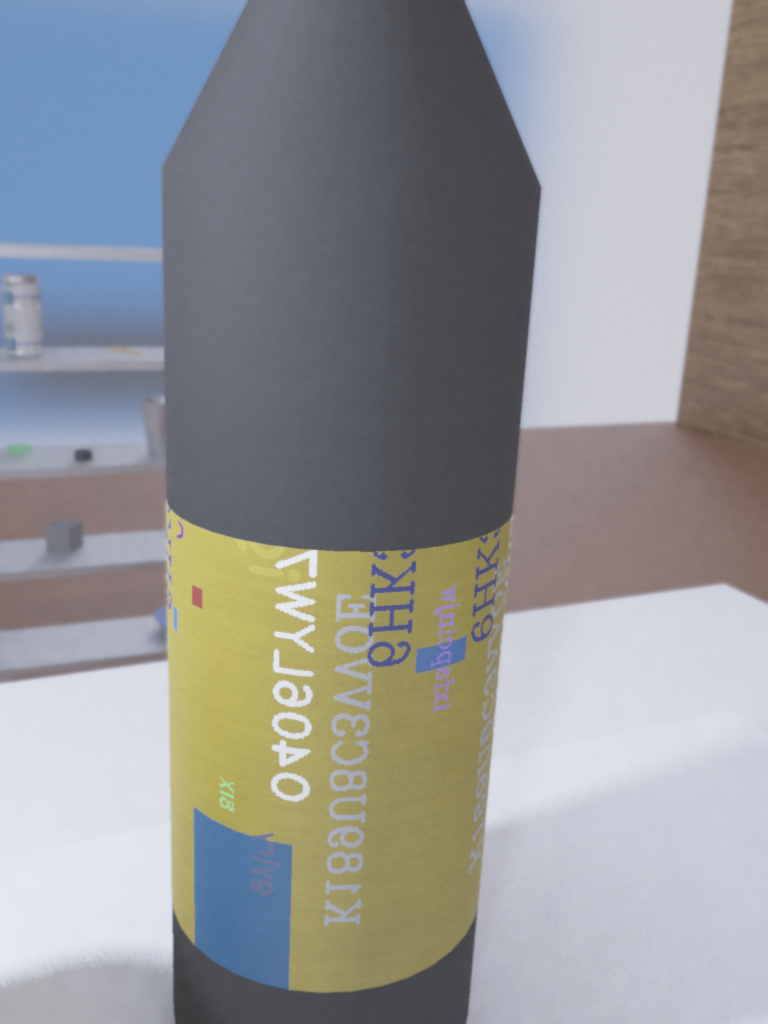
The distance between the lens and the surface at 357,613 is 22 centimeters.
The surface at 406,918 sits 24 centimeters from the camera.
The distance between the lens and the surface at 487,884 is 35 centimeters.
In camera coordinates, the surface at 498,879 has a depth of 35 centimeters.
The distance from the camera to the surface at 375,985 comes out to 25 centimeters.
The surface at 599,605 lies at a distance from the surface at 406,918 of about 40 centimeters.
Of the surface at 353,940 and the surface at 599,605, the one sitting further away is the surface at 599,605.
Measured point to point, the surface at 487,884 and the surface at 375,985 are 11 centimeters apart.
